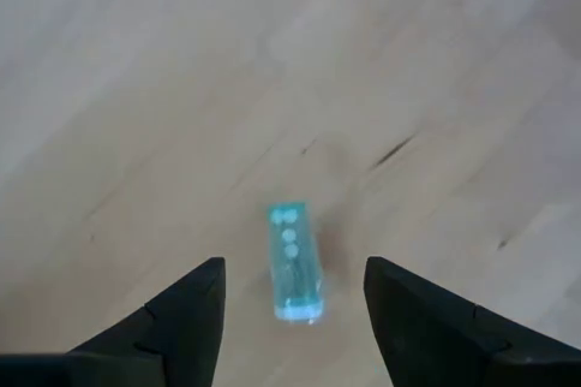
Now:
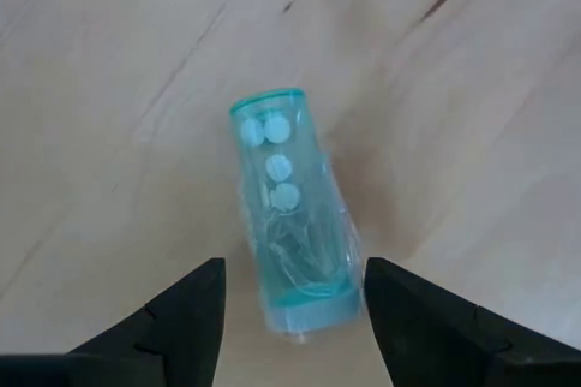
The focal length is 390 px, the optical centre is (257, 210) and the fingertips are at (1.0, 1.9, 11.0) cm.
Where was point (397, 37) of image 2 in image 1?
[363, 172]
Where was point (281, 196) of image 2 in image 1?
[289, 250]
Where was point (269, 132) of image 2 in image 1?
[285, 217]
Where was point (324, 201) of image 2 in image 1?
[311, 255]
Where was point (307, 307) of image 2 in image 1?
[298, 308]
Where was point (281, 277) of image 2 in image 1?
[286, 292]
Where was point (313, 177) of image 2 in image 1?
[306, 242]
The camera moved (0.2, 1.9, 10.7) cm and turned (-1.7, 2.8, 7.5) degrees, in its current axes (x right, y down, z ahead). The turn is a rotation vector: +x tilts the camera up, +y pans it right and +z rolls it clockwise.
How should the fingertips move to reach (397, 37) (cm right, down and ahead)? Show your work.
Same point in image 1: (363, 172)
Lens distortion: small
Without the rotation = (363, 172) rotated by (1.7, -2.8, -7.5) degrees = (337, 149)
Shift in y = 149 - 37 = 112 px
Pixels from centre = 149 - 210 = -61 px
Depth = (focal length * move down - pixels from centre * move ahead) / shift = (390 * 1.9 - (-61) * 10.7) / 112 = (741 - (-652.7)) / 112 = 1393.7 / 112 = 12.4 cm
Right of the camera = (x - centre x) * depth / focal length = (397 - 257) * 12.4 / 390 = 4.5 cm
Down from the camera = (y - centre y) * depth / focal length = (37 - 210) * 12.4 / 390 = -5.5 cm
Offset = (right, down, depth) - fingertips = (4.5, -5.5, 12.4) - (1.0, 1.9, 11.0) = (3.5, -7.4, 1.4) cm
Between the fingers? no
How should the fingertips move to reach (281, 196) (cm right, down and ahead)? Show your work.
Same point in image 1: (289, 250)
Lens distortion: small
Without the rotation = (289, 250) rotated by (1.7, -2.8, -7.5) degrees = (274, 235)
Shift in y = 235 - 196 = 39 px
Pixels from centre = 235 - 210 = 25 px
Depth = (focal length * move down - pixels from centre * move ahead) / shift = (390 * 1.9 - 25 * 10.7) / 39 = (741 - 267.5) / 39 = 473.5 / 39 = 12.1 cm
Right of the camera = (x - centre x) * depth / focal length = (281 - 257) * 12.1 / 390 = 0.7 cm
Down from the camera = (y - centre y) * depth / focal length = (196 - 210) * 12.1 / 390 = -0.4 cm
Offset = (right, down, depth) - fingertips = (0.7, -0.4, 12.1) - (1.0, 1.9, 11.0) = (-0.3, -2.3, 1.1) cm
Between the fingers? no
